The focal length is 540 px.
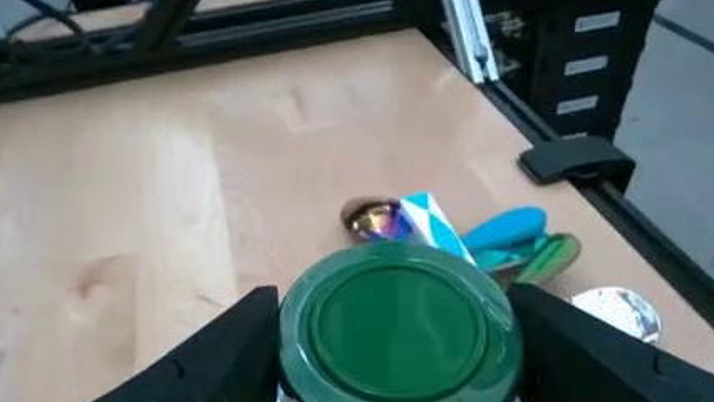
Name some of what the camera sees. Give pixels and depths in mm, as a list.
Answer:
- jar (396, 327): 91 mm

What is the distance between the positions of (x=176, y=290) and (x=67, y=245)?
7.6 cm

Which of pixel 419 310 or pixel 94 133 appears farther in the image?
pixel 94 133

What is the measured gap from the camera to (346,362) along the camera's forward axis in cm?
8.7

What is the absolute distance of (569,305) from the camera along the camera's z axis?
0.094 metres

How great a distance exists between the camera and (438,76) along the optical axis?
39.6cm

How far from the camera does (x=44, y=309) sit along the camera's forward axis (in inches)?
9.73

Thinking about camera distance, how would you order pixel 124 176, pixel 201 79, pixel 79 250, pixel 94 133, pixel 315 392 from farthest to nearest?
pixel 201 79, pixel 94 133, pixel 124 176, pixel 79 250, pixel 315 392

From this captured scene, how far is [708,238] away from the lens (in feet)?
4.378

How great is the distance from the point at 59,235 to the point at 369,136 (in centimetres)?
18.7

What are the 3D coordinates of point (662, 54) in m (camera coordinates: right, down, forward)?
(1.140, -0.548, 2.060)

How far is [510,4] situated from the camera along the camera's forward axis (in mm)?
474

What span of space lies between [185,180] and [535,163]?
20.0 centimetres

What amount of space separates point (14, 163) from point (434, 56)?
1.007ft

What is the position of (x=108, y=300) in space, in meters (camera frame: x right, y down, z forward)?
(-0.117, 0.047, 0.249)

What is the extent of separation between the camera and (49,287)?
0.848ft

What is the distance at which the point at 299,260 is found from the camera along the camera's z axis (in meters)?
0.263

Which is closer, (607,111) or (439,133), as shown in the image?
(439,133)
